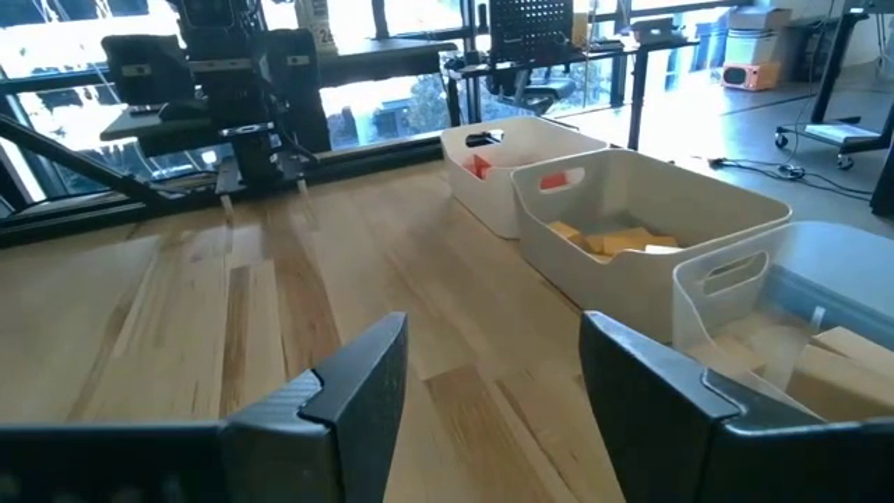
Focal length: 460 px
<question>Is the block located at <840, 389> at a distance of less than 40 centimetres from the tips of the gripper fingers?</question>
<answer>Yes</answer>
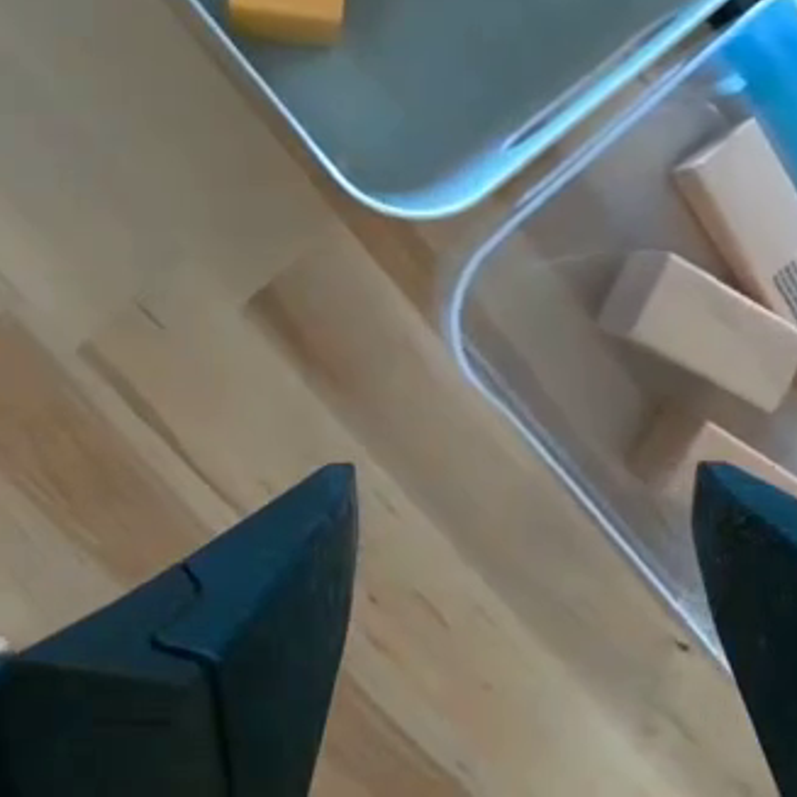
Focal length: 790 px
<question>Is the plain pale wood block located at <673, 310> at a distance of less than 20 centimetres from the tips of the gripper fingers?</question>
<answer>Yes</answer>
